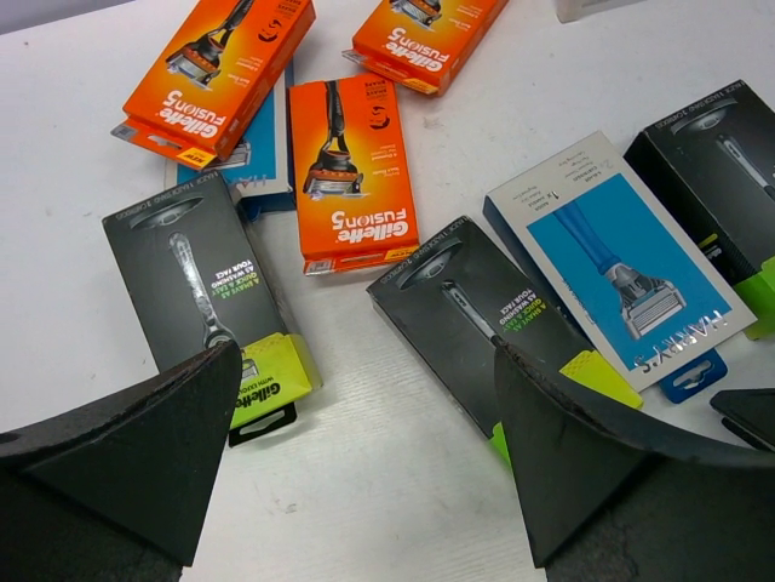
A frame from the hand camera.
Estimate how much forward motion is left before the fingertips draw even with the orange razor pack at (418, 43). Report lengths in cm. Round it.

about 39 cm

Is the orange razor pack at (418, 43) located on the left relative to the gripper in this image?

no

